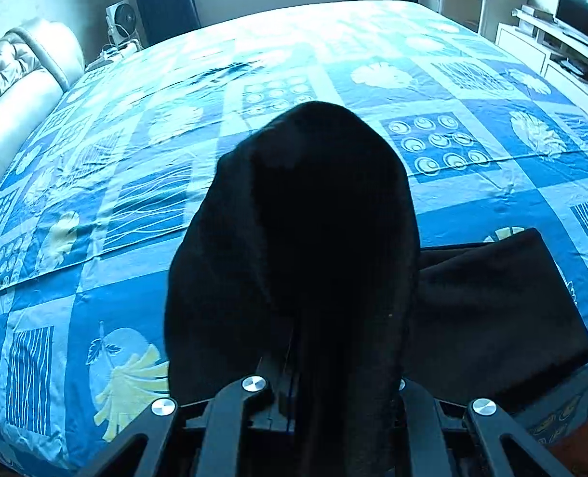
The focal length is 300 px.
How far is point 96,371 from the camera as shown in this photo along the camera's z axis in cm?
26.4

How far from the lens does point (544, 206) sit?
0.30 meters

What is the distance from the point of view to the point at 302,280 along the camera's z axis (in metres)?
0.10

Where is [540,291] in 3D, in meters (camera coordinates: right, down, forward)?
(0.234, 0.048, 0.209)

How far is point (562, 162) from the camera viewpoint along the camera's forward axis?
339mm

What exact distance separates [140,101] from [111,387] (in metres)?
0.72

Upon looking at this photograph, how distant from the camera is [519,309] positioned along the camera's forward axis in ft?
0.68

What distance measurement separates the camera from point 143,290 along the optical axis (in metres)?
0.32

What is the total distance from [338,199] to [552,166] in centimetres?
48.1

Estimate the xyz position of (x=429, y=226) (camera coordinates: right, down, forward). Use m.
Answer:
(0.151, -0.015, 0.311)

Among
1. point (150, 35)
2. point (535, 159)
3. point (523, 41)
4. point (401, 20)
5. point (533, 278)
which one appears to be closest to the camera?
point (533, 278)

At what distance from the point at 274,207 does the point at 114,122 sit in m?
0.78

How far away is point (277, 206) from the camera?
0.10m

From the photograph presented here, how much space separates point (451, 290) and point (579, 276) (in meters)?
0.20

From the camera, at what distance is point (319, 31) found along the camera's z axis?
2.621ft

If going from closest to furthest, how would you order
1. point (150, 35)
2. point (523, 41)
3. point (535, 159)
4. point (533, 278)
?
point (533, 278), point (535, 159), point (523, 41), point (150, 35)

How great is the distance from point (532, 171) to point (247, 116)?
48.9cm

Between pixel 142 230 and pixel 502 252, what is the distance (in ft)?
1.42

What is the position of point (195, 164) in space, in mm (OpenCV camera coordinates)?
(-156, -116, 441)

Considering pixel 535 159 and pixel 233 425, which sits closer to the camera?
pixel 233 425

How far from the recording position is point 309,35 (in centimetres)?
77.9

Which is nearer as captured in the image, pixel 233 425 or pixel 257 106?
pixel 233 425

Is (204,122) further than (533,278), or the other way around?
(204,122)
